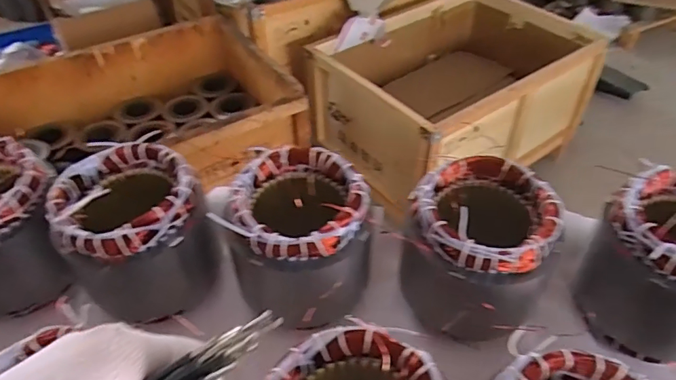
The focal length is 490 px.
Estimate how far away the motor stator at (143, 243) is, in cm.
53.9
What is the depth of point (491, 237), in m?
0.45
